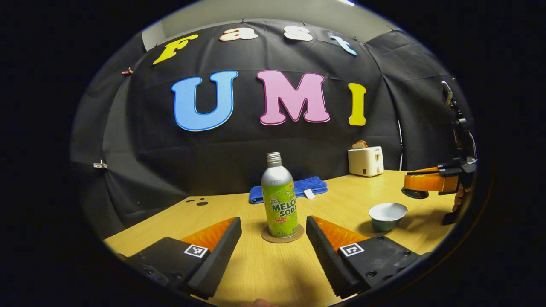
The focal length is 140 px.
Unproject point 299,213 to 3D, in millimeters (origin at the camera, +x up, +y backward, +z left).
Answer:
(-200, -377, -81)

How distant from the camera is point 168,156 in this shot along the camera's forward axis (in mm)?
545

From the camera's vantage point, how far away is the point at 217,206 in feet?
1.591

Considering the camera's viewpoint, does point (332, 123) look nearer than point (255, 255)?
No

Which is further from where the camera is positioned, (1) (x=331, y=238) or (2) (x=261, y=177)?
(2) (x=261, y=177)

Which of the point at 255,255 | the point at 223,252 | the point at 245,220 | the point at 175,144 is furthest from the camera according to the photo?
the point at 175,144

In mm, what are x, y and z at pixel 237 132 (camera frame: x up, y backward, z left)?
(122, -597, 161)

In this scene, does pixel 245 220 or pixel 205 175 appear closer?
pixel 245 220

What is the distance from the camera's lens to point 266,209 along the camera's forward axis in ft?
0.846

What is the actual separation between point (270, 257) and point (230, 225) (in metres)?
0.152

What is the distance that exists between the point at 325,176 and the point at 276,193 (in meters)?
0.573

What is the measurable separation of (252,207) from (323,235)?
41.8 cm

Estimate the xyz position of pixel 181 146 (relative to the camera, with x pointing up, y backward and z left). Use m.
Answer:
(0.055, -0.555, 0.446)

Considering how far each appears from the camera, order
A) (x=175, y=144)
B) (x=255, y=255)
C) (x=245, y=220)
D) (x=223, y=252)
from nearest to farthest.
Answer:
1. (x=223, y=252)
2. (x=255, y=255)
3. (x=245, y=220)
4. (x=175, y=144)

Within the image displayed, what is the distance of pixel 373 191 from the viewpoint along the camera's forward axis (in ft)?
1.359

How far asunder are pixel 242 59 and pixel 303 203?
826 mm

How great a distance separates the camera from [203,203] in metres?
0.523

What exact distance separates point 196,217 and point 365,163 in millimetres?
834

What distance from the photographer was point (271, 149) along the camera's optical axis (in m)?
0.645

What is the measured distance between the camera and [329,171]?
724mm

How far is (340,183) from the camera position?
61.3 cm

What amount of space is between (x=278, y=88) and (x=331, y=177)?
0.622 meters

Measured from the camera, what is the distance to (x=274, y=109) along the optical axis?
1.991 ft
